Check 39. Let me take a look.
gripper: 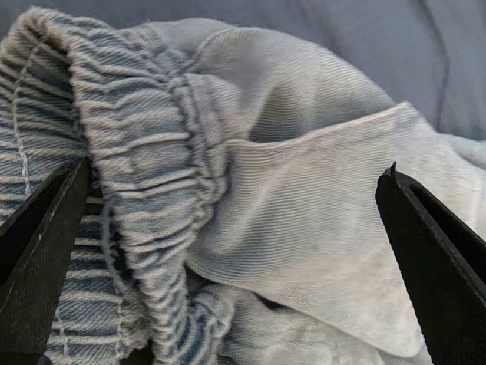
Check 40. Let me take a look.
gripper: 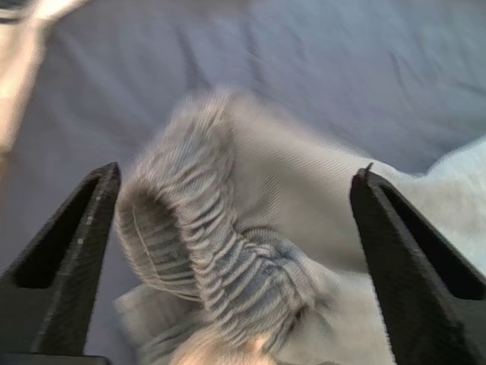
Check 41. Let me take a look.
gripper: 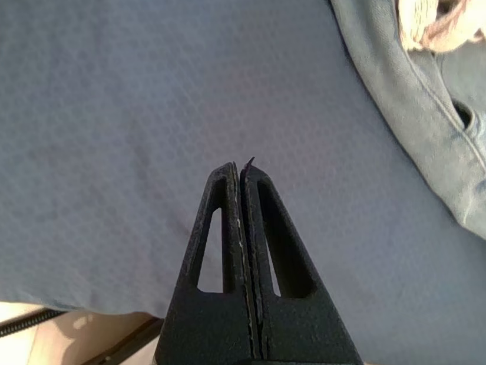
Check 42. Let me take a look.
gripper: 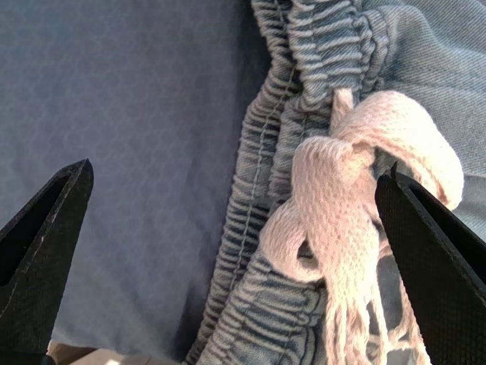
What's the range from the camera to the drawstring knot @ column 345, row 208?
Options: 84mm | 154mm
154mm

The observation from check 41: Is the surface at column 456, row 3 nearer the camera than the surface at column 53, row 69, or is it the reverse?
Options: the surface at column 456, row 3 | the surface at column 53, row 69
the surface at column 53, row 69

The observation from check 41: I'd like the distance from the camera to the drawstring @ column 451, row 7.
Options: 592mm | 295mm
295mm

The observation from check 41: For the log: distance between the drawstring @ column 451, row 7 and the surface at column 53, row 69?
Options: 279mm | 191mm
279mm

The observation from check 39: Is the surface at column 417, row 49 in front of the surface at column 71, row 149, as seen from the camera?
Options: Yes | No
No

